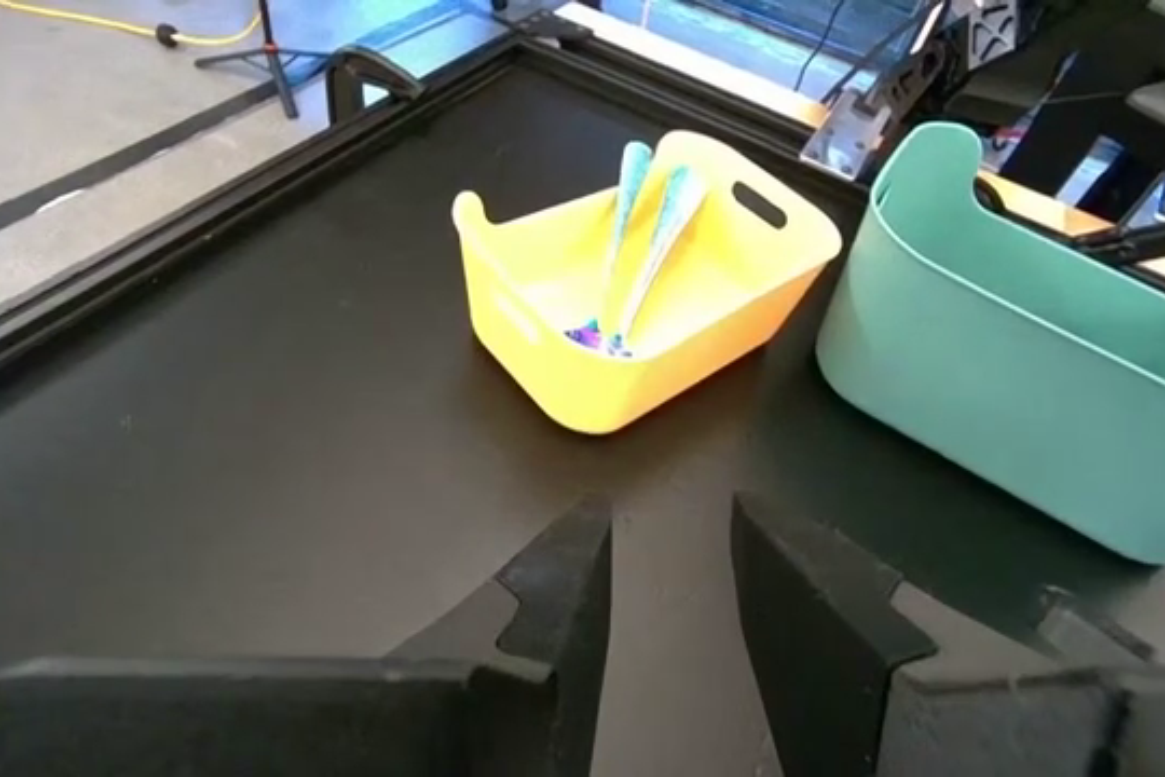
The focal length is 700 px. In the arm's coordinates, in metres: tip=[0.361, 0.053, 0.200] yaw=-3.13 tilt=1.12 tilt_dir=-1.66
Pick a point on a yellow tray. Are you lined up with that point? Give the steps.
Yellow tray: at (631, 292)
Where the gripper would land if it went straight down: below the image
Error right in the image: about 0.043 m
Error up in the image: about 0.283 m
Image right, in the arm's axes = (cos(yaw), sin(yaw)) = (cos(-3.13), sin(-3.13)) = (-1.000, -0.012)
Image up, in the arm's axes = (-sin(yaw), cos(yaw)) = (0.012, -1.000)
Move = error right * image right + error up * image up = 0.043 * (-1.000, -0.012) + 0.283 * (0.012, -1.000) = (-0.040, -0.284) m
Target = tip + move = (0.361, 0.053) + (-0.040, -0.284) = (0.321, -0.231) m
Distance to move = sqrt((-0.040)^2 + (-0.284)^2) = 0.287 m
Lined up (within 0.02 m)? 0.287 >= 0.02, so no
